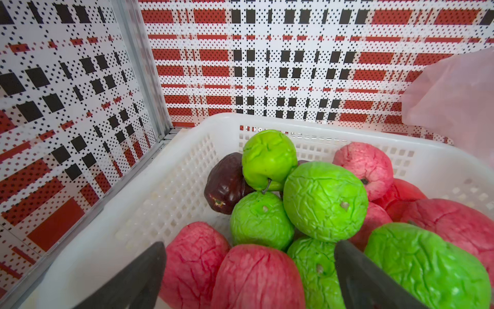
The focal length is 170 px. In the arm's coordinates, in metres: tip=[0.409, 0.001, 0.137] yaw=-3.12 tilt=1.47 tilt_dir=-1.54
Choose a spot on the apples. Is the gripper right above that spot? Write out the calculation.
Apples: pixel (325, 201)
Going straight down, the gripper lands at: (250, 283)
Error right in the image ≈ 0.061 m
Error up in the image ≈ 0.044 m
Image right, in the arm's axes = (cos(yaw), sin(yaw)) = (cos(-3.12), sin(-3.12)) = (-1.000, -0.022)
Image up, in the arm's axes = (-sin(yaw), cos(yaw)) = (0.022, -1.000)
Move = error right * image right + error up * image up = 0.061 * (-1.000, -0.022) + 0.044 * (0.022, -1.000) = (-0.060, -0.045) m
New position = tip + move = (0.409, 0.001) + (-0.060, -0.045) = (0.349, -0.044) m
Length of the move = sqrt((-0.060)^2 + (-0.045)^2) = 0.075 m
Lined up (within 0.02 m)? 0.075 >= 0.02, so no
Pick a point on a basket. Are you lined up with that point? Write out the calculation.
Basket: pixel (187, 171)
Going straight down, the gripper lands at: (250, 283)
Error right in the image ≈ -0.080 m
Error up in the image ≈ 0.122 m
Image right, in the arm's axes = (cos(yaw), sin(yaw)) = (cos(-3.12), sin(-3.12)) = (-1.000, -0.022)
Image up, in the arm's axes = (-sin(yaw), cos(yaw)) = (0.022, -1.000)
Move = error right * image right + error up * image up = -0.080 * (-1.000, -0.022) + 0.122 * (0.022, -1.000) = (0.083, -0.120) m
New position = tip + move = (0.409, 0.001) + (0.083, -0.120) = (0.492, -0.119) m
Length of the move = sqrt(0.083^2 + (-0.120)^2) = 0.146 m
Lined up (within 0.02 m)? 0.146 >= 0.02, so no
